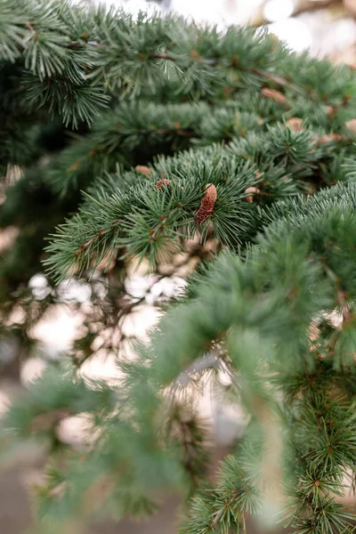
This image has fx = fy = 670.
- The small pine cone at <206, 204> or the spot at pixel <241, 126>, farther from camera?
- The spot at pixel <241, 126>.
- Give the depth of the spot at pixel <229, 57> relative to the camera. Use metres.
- About 0.772 metres.
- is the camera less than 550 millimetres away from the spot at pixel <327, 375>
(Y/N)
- N.
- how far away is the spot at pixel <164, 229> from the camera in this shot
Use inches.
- About 26.3 inches.
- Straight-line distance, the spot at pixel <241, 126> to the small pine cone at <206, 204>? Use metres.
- About 0.244 metres.
